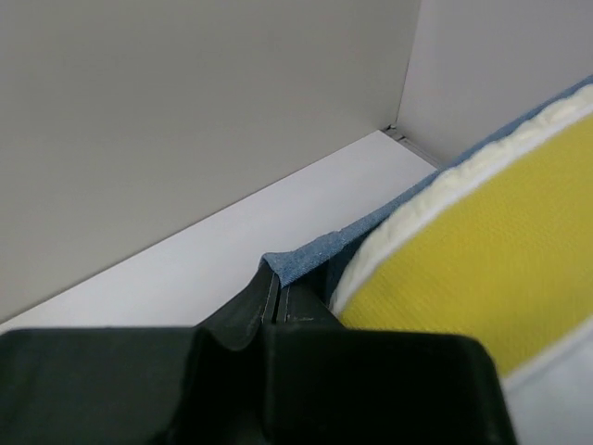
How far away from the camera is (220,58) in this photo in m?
0.625

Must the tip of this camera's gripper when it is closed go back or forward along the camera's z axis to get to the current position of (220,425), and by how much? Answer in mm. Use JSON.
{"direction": "back", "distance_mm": 98}

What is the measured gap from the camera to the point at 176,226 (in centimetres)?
83.3

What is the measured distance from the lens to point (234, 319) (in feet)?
0.276

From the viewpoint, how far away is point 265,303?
0.310 feet

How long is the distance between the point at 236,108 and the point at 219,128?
0.052m

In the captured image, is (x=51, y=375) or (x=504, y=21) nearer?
(x=51, y=375)

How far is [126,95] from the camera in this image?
568 mm

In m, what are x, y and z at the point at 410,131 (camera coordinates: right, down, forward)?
(0.336, -0.281, 1.075)

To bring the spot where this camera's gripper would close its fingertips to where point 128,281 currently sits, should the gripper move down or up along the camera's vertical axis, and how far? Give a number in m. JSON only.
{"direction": "down", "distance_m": 0.103}

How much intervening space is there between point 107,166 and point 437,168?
2.666 ft

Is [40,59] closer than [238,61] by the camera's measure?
Yes

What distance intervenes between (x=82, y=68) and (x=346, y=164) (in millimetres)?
665

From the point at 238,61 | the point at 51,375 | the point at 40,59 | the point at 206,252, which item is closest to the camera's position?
the point at 51,375

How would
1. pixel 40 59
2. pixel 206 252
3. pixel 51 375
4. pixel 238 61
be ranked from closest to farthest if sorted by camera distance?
1. pixel 51 375
2. pixel 40 59
3. pixel 238 61
4. pixel 206 252

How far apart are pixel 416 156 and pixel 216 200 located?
22.37 inches

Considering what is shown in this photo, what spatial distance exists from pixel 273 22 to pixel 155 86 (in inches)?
9.39

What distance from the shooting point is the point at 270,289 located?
10.6 centimetres

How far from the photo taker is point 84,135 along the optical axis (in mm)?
571

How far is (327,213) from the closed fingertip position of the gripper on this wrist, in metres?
0.746

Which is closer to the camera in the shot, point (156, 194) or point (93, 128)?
point (93, 128)

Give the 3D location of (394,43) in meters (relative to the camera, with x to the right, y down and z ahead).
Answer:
(0.235, -0.440, 0.871)

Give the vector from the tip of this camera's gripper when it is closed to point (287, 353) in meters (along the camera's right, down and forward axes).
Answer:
(0.005, -0.005, -0.117)

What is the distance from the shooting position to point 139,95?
580mm

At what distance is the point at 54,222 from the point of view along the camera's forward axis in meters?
0.639

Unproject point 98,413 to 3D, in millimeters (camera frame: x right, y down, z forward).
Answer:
(-16, 15, 29)

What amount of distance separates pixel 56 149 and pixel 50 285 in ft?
1.020
